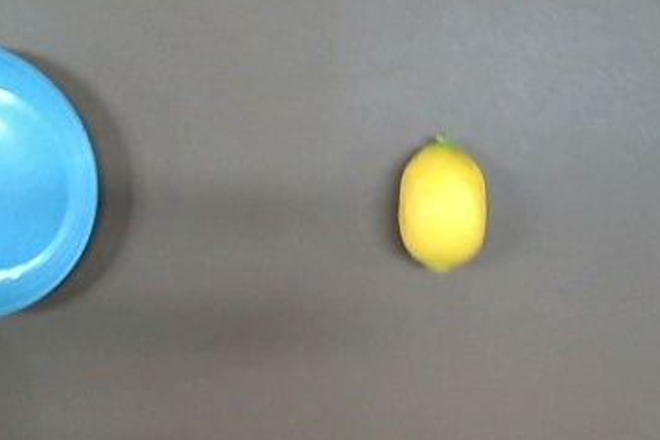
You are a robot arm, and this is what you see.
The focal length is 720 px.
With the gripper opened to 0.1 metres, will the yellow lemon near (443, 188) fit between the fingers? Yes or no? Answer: Yes.
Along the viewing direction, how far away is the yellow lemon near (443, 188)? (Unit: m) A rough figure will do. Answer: 0.47 metres.
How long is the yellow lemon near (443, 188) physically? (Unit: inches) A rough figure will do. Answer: 4 inches.
